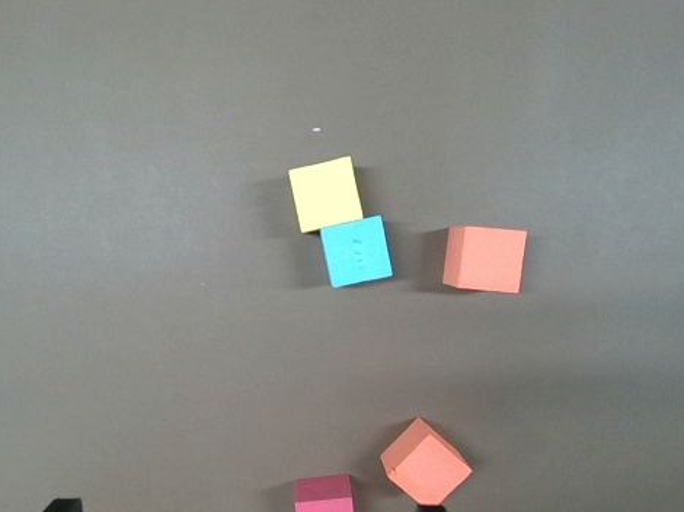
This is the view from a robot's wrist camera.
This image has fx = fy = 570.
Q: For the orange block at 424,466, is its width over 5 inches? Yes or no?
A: no
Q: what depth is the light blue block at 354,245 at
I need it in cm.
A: 54.5 centimeters
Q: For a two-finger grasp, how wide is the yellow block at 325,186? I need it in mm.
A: 59 millimeters
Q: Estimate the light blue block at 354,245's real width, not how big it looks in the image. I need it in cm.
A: 5.9 centimeters
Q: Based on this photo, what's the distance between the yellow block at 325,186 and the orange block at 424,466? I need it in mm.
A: 295 millimeters
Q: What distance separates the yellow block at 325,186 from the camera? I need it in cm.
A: 53.6 centimeters
